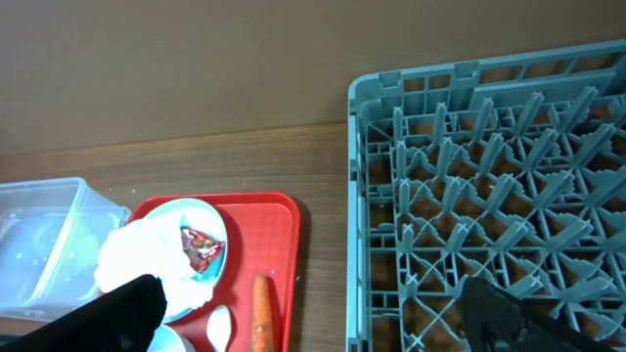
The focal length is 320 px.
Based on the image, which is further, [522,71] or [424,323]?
[522,71]

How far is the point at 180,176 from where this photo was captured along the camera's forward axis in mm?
567

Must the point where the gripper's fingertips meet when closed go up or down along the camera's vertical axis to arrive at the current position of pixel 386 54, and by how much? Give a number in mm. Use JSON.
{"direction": "up", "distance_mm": 192}

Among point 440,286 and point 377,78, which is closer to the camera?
point 440,286

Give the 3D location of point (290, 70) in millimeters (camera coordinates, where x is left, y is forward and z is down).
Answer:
(28, 447, -147)

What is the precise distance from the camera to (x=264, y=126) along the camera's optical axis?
0.566 meters

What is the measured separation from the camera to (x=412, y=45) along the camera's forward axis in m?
0.395

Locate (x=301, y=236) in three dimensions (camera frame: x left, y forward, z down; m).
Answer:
(0.011, 0.452, 0.086)

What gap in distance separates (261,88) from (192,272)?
283 millimetres

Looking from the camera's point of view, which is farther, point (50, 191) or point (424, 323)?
point (50, 191)

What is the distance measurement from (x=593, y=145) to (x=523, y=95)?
0.356 ft

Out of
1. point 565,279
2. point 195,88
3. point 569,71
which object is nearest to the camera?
point 565,279

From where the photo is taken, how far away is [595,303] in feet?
1.054

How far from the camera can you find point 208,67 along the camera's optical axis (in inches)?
17.80

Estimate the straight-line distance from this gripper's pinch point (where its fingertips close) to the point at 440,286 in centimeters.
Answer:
32.3

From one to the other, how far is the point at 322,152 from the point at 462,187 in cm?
21.3

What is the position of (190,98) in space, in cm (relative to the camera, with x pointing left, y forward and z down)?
(19.4, 51.3, -12.5)

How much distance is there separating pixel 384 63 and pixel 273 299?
0.345 metres

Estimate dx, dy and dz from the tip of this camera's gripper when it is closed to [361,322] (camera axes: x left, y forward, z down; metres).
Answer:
(-0.051, 0.215, 0.109)

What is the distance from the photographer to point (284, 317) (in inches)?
15.49

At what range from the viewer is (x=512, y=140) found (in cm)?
42.2

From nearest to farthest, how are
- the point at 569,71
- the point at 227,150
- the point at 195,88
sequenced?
the point at 569,71
the point at 195,88
the point at 227,150

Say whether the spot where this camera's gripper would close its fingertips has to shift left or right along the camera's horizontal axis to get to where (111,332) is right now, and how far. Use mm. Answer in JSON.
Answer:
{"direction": "left", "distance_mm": 45}

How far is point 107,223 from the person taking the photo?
50.9cm

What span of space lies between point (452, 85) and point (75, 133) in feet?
2.283

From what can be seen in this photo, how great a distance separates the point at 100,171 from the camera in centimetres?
62.8

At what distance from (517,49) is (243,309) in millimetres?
481
